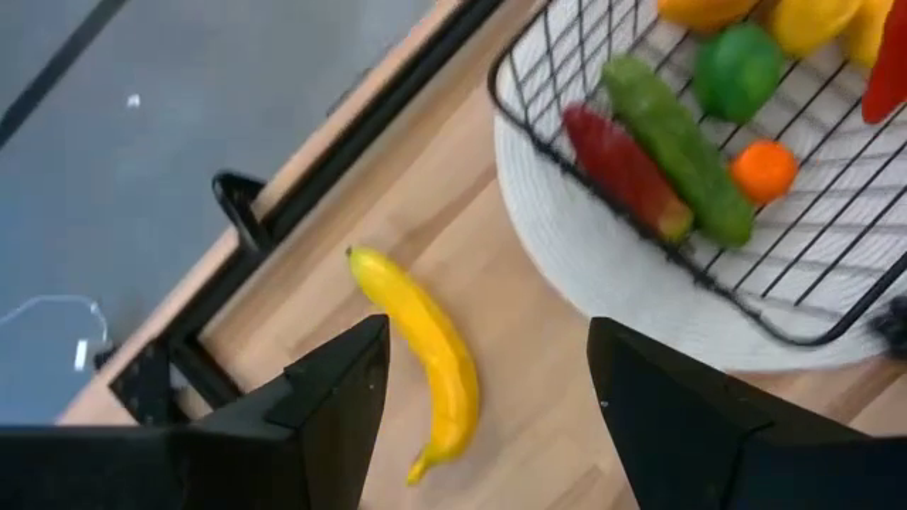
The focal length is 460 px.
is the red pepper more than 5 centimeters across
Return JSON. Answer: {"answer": false}
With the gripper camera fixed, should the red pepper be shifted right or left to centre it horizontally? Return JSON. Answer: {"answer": "left"}
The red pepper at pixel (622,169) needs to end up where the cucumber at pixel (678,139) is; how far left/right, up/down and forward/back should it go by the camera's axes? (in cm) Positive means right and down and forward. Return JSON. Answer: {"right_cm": 3.5, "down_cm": -1.9, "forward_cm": -1.0}
